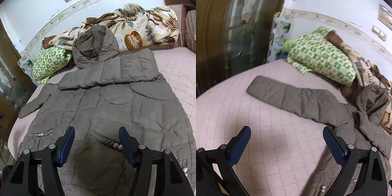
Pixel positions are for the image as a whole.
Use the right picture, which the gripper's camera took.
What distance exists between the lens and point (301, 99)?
36.5cm

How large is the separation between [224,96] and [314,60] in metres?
0.530

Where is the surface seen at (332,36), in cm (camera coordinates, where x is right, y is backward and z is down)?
(31.3, -56.5, -47.9)

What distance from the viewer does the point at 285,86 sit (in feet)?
1.302

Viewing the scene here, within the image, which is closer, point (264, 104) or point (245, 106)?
point (245, 106)

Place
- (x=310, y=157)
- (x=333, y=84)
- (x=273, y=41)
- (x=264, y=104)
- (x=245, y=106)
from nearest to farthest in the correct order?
(x=310, y=157)
(x=245, y=106)
(x=264, y=104)
(x=333, y=84)
(x=273, y=41)

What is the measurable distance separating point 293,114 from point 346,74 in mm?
408

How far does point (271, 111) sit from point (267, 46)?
0.839 m

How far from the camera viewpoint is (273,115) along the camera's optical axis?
28.8 centimetres

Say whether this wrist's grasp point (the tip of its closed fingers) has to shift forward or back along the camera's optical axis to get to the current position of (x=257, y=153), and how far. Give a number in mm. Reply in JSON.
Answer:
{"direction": "forward", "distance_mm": 51}

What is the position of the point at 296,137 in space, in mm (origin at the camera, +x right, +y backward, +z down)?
(8, -252, 115)

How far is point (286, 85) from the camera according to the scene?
401 millimetres

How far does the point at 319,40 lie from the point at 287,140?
661 mm

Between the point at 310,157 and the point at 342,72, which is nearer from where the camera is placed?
the point at 310,157

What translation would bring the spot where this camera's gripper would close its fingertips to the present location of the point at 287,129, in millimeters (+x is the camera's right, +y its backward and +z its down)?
(-10, -136, 55)

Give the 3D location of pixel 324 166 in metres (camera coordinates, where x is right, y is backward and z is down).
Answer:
(0.079, -0.175, 0.170)

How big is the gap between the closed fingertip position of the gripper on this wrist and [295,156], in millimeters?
137

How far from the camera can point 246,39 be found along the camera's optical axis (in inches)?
25.30

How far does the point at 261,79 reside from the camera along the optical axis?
0.362m

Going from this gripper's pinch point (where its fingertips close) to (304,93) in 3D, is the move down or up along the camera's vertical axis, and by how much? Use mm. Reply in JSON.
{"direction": "up", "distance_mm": 56}

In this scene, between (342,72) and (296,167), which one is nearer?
(296,167)

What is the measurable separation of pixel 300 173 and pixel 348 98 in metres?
0.591

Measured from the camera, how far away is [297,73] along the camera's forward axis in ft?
1.894

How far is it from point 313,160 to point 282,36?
3.135 ft

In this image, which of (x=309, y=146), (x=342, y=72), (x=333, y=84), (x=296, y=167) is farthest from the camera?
(x=333, y=84)

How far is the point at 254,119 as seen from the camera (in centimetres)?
25.4

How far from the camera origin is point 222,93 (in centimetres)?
28.3
